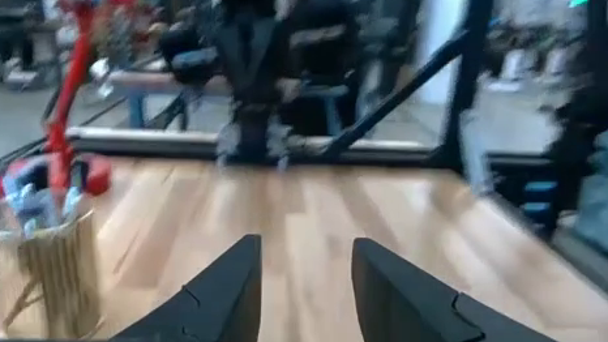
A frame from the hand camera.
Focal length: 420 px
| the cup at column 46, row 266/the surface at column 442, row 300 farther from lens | cup at column 46, row 266 |
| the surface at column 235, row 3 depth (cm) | 40.9 |
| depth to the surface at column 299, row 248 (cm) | 48.2 |
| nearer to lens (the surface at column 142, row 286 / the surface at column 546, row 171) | surface at column 142, row 286 |
